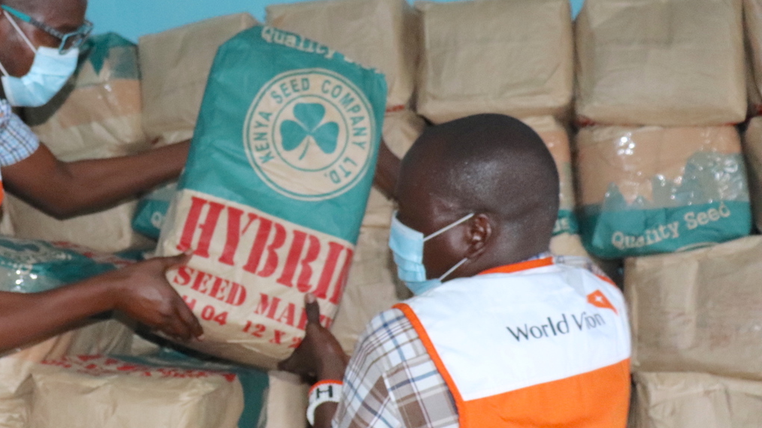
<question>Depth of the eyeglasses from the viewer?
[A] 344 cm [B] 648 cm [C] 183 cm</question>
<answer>C</answer>
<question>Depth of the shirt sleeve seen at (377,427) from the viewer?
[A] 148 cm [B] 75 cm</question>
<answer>A</answer>
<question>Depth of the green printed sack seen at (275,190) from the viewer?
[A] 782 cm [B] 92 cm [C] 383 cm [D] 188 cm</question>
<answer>D</answer>
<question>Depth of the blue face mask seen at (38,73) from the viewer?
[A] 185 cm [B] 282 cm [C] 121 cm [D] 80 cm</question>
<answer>A</answer>
